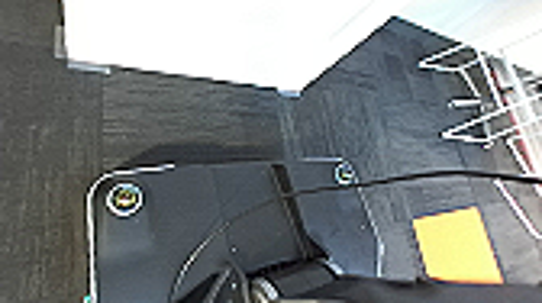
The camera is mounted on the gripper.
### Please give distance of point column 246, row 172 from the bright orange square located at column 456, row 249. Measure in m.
1.32 m

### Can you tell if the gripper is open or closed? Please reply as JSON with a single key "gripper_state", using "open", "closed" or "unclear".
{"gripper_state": "unclear"}

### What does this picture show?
It is a tilted view down at a dark floor with a dark, light-edged panel bearing two round fittings, a black cable across it, a yellow-orange patch to the right, and bright white surfaces and a white wire-like frame near the top and right.

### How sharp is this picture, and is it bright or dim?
Blurry and low resolution, with bright, overexposed areas.

